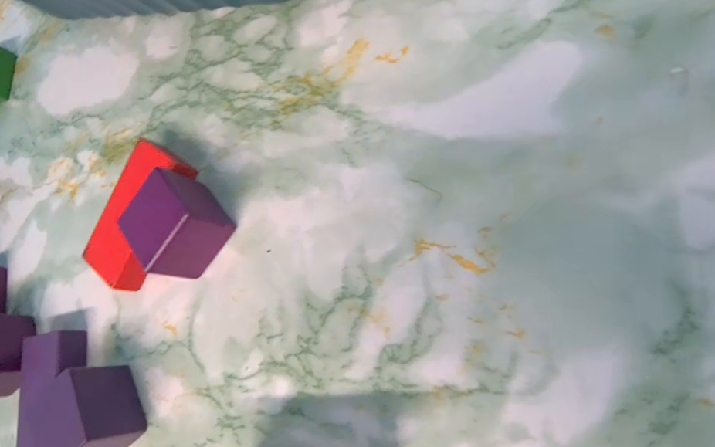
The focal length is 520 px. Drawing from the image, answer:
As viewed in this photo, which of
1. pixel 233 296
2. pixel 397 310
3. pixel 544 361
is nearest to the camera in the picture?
pixel 544 361

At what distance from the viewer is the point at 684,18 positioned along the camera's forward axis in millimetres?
162

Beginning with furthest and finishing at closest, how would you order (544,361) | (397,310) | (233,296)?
(233,296) → (397,310) → (544,361)

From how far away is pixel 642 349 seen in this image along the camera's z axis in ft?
0.498

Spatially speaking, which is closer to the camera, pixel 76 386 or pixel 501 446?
pixel 501 446

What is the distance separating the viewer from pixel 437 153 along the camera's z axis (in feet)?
0.610

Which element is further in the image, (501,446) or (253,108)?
(253,108)

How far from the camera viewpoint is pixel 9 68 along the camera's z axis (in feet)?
1.006

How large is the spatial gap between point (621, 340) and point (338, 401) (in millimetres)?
90

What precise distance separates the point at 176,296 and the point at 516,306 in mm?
140

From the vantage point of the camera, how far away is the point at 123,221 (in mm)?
203

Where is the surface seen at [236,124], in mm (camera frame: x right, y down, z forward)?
(-54, -41, 226)

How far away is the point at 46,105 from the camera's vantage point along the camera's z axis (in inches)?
11.32

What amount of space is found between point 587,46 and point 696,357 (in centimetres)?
9.2

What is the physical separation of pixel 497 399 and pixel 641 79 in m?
0.101

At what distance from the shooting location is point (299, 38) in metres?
0.220

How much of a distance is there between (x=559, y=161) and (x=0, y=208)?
11.76 inches

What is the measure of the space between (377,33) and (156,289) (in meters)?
0.141

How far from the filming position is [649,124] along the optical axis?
0.161 meters

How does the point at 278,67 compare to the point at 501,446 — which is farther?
the point at 278,67

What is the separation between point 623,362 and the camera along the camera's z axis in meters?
0.153

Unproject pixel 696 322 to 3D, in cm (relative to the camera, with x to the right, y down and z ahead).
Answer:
(9.1, 2.5, 14.8)

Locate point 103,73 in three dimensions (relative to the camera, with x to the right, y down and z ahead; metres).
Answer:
(-0.139, -0.077, 0.271)
